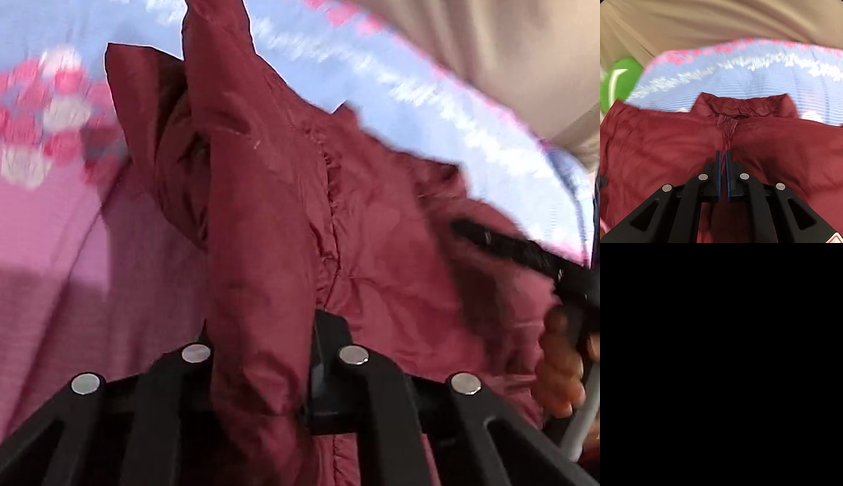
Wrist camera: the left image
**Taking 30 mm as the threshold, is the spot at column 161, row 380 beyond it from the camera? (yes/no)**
Yes.

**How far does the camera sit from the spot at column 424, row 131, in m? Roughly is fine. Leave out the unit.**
0.46

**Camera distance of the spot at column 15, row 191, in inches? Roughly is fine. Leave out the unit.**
7

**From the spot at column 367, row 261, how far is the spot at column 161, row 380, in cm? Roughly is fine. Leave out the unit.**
20

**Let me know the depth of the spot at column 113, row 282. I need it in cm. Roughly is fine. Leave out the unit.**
19

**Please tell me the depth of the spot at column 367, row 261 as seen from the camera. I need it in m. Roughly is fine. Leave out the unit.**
0.26

